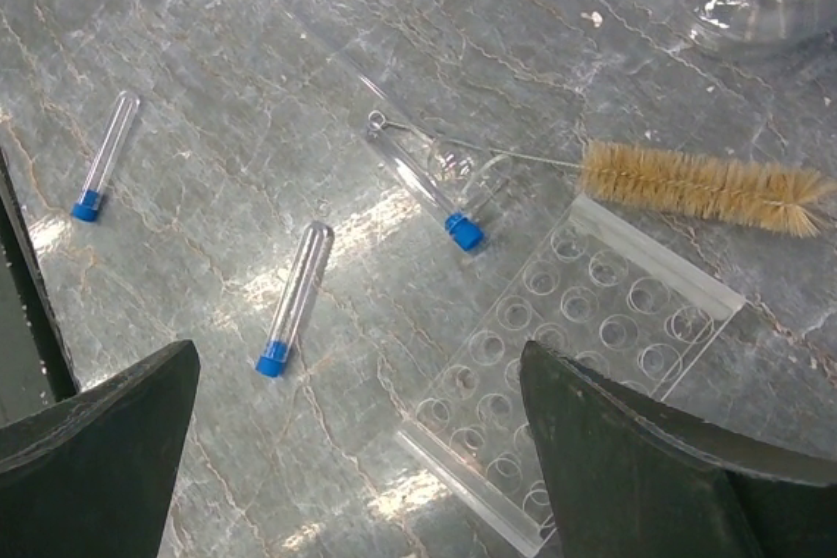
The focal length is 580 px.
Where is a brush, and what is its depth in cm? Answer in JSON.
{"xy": [773, 198], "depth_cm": 22.7}
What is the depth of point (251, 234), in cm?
32.1
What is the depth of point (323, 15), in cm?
32.3
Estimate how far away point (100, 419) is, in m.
0.10
